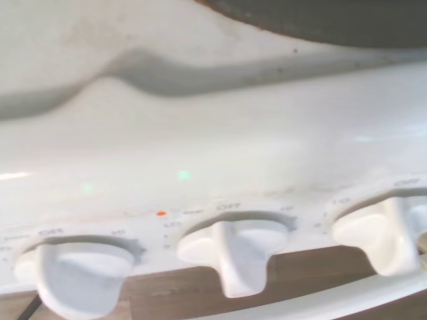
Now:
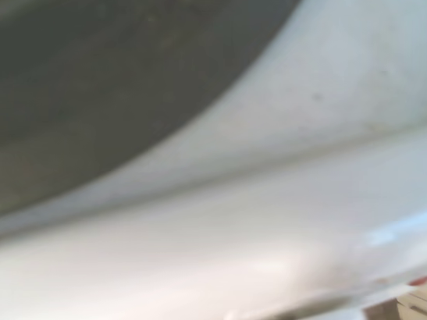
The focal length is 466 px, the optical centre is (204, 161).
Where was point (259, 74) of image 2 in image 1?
out of view
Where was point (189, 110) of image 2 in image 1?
out of view
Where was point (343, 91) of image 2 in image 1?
out of view
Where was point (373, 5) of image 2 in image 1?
out of view
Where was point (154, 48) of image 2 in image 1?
out of view
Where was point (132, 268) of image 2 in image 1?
out of view
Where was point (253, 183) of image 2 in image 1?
out of view
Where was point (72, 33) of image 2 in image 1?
out of view
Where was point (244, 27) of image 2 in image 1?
out of view
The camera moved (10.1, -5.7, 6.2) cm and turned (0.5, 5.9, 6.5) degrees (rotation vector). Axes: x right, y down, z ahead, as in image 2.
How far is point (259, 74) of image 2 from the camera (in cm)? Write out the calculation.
Same point in image 1: out of view, so can't triangulate
Depth by eye ≈ 11.2 cm
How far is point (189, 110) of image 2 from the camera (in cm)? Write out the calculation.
Same point in image 1: out of view, so can't triangulate
Depth by eye ≈ 10.6 cm
